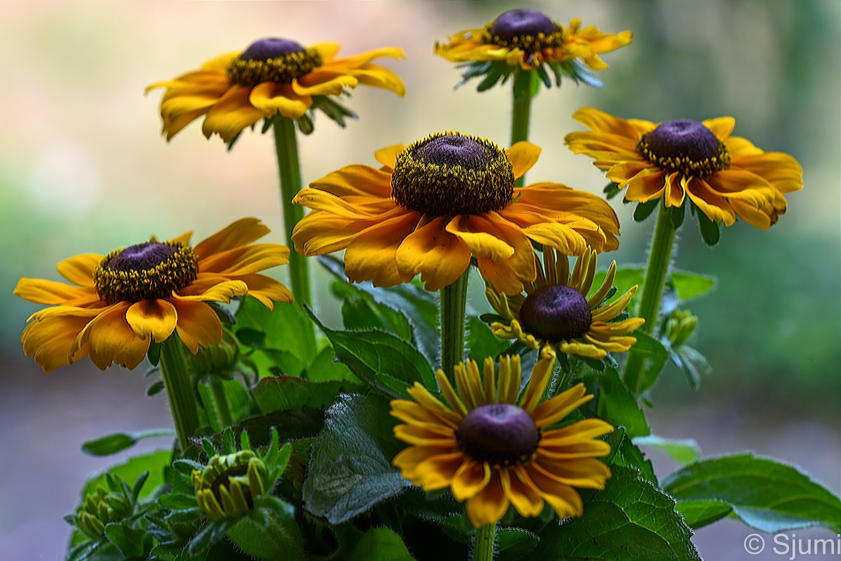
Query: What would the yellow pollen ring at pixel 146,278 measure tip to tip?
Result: 2.7 cm
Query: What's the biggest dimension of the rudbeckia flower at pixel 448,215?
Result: 7.7 cm
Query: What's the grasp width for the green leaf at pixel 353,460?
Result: 3.3 cm
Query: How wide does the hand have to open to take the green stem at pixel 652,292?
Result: 0.5 cm
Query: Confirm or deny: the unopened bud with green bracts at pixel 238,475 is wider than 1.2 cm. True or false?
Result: True
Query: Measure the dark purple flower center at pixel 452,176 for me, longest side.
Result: 3.0 cm
